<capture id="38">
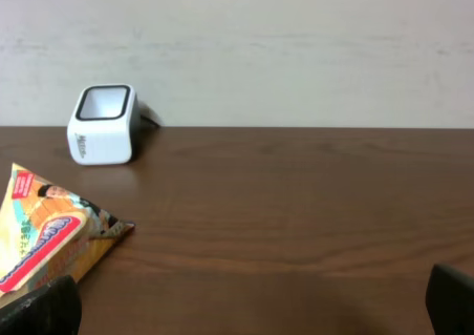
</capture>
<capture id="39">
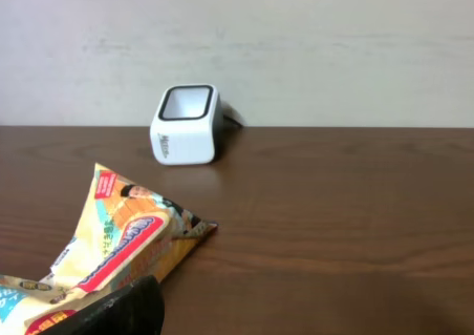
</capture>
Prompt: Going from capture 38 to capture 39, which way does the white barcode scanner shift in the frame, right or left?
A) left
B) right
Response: B

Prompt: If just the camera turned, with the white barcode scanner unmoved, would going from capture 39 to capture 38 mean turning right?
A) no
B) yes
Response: B

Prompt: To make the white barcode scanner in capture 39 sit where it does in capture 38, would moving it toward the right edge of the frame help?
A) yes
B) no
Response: B

